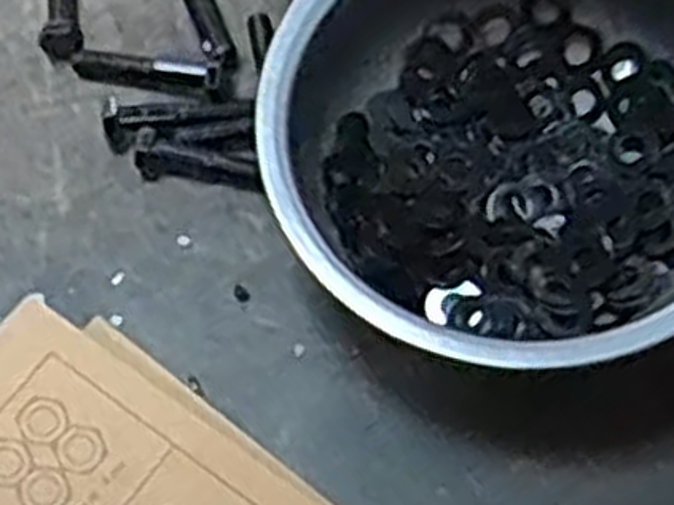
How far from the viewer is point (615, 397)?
0.427 meters

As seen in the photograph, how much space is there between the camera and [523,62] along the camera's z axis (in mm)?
469

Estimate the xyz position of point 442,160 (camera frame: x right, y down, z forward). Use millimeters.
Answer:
(40, -34, 454)

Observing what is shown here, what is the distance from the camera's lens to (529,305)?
417 mm

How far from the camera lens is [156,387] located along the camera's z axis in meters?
0.403

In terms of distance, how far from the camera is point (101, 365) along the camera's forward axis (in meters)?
0.403

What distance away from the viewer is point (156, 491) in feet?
1.269

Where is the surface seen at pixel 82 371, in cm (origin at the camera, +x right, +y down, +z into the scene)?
(-8.8, 4.2, 40.2)

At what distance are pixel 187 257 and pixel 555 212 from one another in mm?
137

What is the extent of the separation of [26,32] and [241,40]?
86 millimetres

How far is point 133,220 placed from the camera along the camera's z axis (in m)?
0.446

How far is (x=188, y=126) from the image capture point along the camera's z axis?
1.484ft

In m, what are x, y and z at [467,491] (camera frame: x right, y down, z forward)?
(0.046, 0.085, 0.407)

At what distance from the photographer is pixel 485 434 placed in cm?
42.0
